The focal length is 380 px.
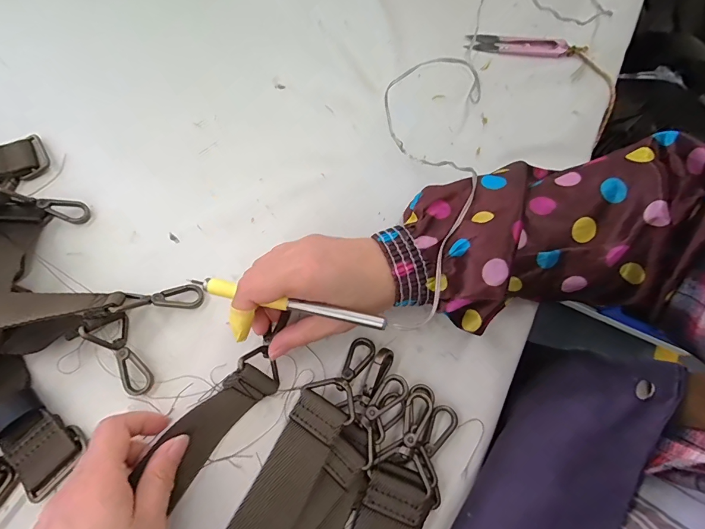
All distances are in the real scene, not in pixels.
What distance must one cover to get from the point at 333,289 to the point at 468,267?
0.090 metres

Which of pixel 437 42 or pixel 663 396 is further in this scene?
pixel 437 42

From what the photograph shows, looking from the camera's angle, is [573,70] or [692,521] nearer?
[692,521]

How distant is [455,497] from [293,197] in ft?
0.868

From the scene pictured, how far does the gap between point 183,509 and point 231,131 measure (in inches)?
12.22

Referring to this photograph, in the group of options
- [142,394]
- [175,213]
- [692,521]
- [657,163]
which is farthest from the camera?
[175,213]

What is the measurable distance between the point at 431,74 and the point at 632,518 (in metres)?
0.387

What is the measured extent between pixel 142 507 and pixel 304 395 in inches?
4.25

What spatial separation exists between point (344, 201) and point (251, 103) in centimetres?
14.4

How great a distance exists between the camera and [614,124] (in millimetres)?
552

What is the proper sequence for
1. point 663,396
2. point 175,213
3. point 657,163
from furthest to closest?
1. point 175,213
2. point 657,163
3. point 663,396

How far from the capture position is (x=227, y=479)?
0.261 meters

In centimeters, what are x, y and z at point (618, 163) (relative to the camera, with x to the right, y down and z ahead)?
(18.2, -6.9, 25.9)

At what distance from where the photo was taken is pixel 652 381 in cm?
22.3

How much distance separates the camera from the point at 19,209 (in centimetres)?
31.6

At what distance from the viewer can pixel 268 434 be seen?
272 millimetres

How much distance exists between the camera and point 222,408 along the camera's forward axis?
27.1cm

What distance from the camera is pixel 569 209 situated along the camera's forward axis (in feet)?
0.849

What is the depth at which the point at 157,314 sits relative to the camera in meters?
0.305

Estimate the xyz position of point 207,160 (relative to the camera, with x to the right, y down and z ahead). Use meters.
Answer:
(-0.135, -0.096, 0.352)

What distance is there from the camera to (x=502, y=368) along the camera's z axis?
0.937 ft

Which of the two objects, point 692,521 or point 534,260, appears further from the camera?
point 534,260

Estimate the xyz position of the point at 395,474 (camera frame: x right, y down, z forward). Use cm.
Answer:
(2.8, 13.8, 24.9)
